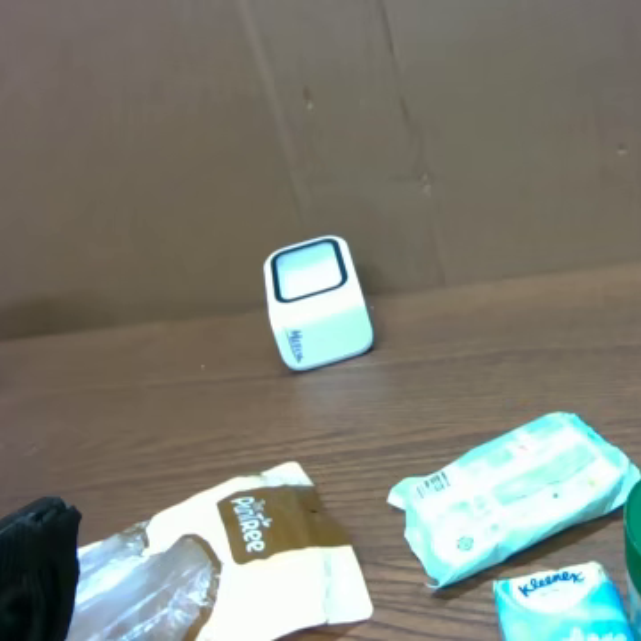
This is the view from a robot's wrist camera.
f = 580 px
The span of the mint-green packet along its longest direction is 126 millimeters.
